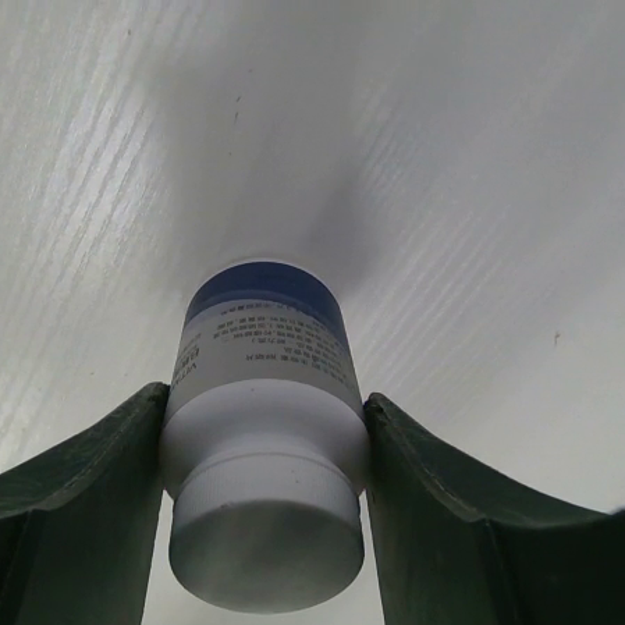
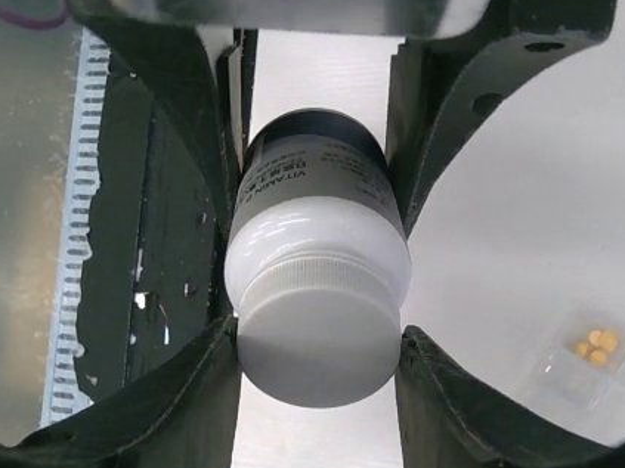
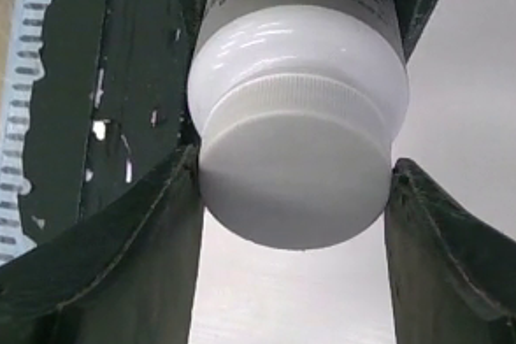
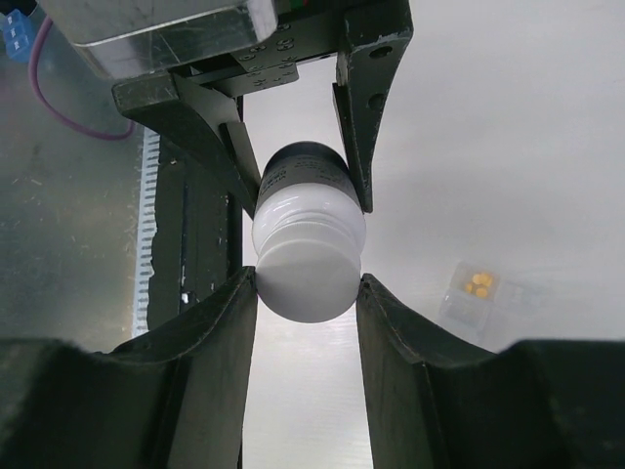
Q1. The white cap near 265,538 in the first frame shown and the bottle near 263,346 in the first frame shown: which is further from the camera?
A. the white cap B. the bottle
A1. B.

